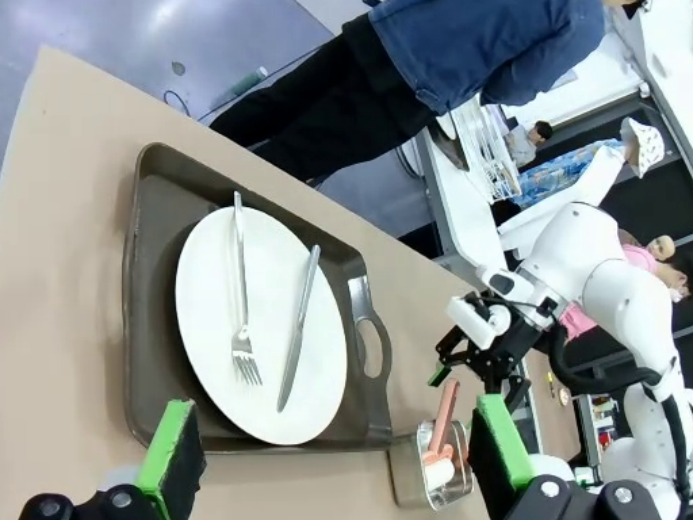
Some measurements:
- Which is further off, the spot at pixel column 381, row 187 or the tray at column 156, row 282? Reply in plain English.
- Given the spot at pixel column 381, row 187 and the tray at column 156, row 282, the farther one from the lens is the spot at pixel column 381, row 187.
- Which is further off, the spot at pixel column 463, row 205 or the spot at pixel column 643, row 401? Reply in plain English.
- Given the spot at pixel column 463, row 205 and the spot at pixel column 643, row 401, the farther one from the lens is the spot at pixel column 463, row 205.
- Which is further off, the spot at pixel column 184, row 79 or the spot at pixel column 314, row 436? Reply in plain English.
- Given the spot at pixel column 184, row 79 and the spot at pixel column 314, row 436, the farther one from the lens is the spot at pixel column 184, row 79.
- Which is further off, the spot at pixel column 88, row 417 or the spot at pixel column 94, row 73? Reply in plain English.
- Given the spot at pixel column 88, row 417 and the spot at pixel column 94, row 73, the farther one from the lens is the spot at pixel column 94, row 73.
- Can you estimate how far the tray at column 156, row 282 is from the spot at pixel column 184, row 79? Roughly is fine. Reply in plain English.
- The segment joining the spot at pixel column 184, row 79 and the tray at column 156, row 282 has a length of 193 centimeters.
